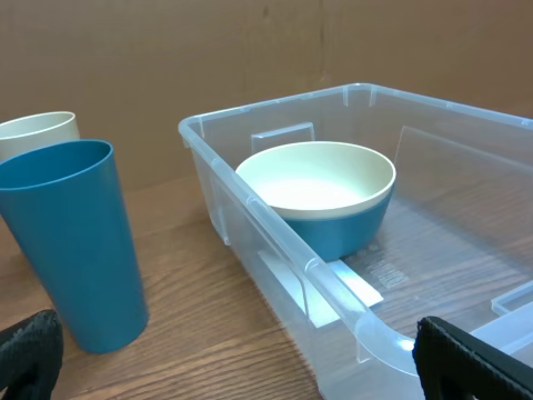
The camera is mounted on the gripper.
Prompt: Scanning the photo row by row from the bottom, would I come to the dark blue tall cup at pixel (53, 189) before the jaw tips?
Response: no

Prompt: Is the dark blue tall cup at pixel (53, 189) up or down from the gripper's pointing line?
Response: down

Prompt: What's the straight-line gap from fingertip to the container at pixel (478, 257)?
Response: around 36.1 cm

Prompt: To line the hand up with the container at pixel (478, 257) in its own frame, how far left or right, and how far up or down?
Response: right 24.0 cm, down 13.9 cm

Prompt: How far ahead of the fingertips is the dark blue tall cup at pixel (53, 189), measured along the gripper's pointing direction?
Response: around 13.8 cm

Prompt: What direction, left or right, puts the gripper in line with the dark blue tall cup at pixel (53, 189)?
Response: left

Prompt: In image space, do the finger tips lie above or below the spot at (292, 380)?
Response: above

